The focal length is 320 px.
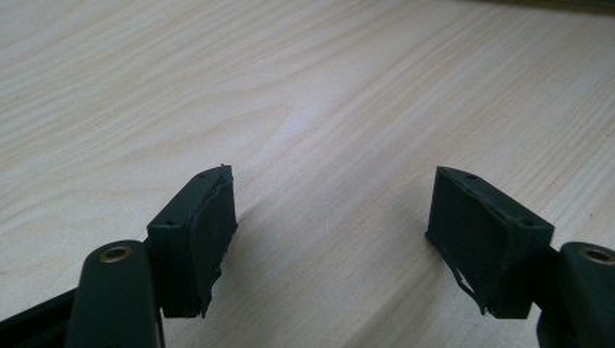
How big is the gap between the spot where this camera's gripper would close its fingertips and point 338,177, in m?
0.007

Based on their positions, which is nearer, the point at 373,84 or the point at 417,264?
the point at 417,264

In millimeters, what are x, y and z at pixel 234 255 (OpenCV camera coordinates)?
(-24, 27, 103)

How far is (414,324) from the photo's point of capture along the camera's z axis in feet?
0.305

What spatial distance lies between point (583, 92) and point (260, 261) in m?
0.156

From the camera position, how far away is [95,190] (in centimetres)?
11.4

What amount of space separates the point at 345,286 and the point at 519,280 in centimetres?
4.8

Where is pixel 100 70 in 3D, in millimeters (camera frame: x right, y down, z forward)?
(-96, -48, 144)

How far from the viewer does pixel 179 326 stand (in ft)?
0.299

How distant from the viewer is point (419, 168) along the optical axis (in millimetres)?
119

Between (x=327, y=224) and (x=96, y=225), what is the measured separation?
7.9 cm

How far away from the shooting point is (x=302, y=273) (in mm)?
100

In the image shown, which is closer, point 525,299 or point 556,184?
point 525,299

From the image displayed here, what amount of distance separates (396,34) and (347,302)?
12.9 cm

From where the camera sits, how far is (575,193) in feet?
0.374

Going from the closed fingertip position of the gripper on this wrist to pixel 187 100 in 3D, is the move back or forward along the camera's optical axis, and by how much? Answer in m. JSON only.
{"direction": "forward", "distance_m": 0.022}

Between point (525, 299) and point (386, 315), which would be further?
point (386, 315)

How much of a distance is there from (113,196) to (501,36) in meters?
0.188

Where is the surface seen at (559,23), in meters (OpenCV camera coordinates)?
(0.129, -0.077, 0.161)

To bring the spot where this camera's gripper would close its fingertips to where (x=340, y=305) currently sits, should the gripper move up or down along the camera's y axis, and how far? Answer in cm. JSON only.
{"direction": "down", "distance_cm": 3.2}

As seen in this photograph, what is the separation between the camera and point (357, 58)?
14.8 cm

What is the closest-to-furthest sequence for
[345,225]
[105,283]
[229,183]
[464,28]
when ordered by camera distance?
1. [105,283]
2. [229,183]
3. [345,225]
4. [464,28]

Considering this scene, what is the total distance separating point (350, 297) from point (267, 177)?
1.99 inches

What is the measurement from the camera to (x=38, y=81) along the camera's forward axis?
140 millimetres

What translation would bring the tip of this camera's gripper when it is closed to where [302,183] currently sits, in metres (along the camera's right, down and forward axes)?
(-0.012, -0.004, 0.003)

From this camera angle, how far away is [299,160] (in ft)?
0.397

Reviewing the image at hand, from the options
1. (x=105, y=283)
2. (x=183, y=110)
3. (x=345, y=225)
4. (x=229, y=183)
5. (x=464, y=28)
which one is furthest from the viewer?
(x=464, y=28)
